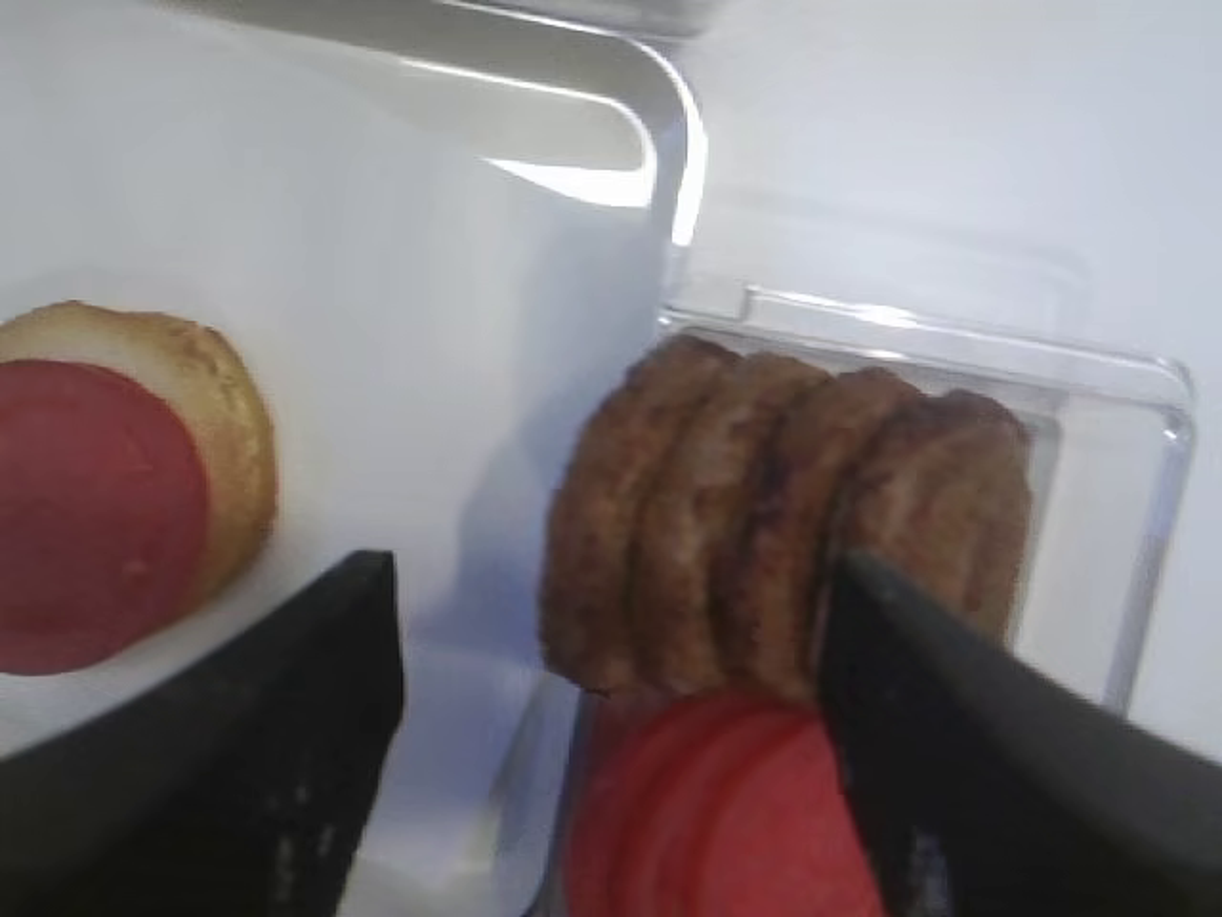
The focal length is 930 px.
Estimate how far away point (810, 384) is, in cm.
22.3
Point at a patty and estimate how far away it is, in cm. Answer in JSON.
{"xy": [634, 428], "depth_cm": 19.7}
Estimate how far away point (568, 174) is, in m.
0.269
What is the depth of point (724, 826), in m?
0.231
